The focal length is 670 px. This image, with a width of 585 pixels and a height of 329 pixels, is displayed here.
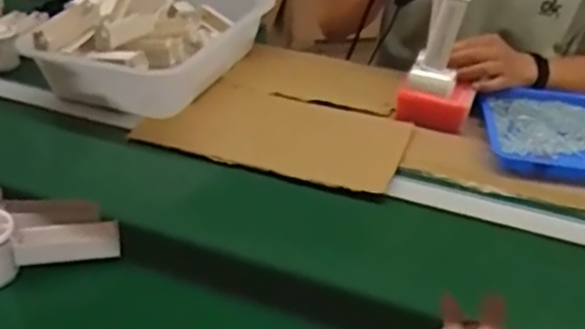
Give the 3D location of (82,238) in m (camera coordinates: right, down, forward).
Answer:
(-0.206, 0.073, 0.639)

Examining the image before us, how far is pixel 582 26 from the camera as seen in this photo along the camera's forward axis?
3.490ft

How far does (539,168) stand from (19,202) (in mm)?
604

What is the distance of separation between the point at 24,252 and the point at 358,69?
0.58 meters

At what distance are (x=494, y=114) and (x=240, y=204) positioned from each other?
384 millimetres

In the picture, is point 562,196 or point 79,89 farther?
point 79,89

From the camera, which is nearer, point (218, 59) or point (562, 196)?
point (562, 196)

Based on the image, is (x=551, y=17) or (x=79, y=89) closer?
(x=79, y=89)

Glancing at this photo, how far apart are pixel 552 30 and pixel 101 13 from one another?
2.235ft

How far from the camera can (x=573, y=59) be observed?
1.09m

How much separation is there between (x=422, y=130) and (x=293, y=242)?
9.67 inches

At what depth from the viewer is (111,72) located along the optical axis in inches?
33.84

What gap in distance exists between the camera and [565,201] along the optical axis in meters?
0.79

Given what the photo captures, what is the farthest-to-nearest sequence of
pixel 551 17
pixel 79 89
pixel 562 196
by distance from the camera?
pixel 551 17 > pixel 79 89 > pixel 562 196

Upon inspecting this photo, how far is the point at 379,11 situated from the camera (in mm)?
1086

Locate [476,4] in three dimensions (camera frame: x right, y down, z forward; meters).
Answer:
(0.281, -0.247, 1.059)

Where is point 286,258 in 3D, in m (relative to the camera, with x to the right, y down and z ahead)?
(-0.008, 0.111, 0.781)

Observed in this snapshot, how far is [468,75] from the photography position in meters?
0.92

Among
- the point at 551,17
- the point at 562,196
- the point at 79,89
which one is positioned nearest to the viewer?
the point at 562,196

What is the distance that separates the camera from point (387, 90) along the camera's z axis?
38.50 inches

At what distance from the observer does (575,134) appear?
0.91 m

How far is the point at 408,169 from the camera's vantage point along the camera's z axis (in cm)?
82.2

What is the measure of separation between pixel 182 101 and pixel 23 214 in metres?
0.32
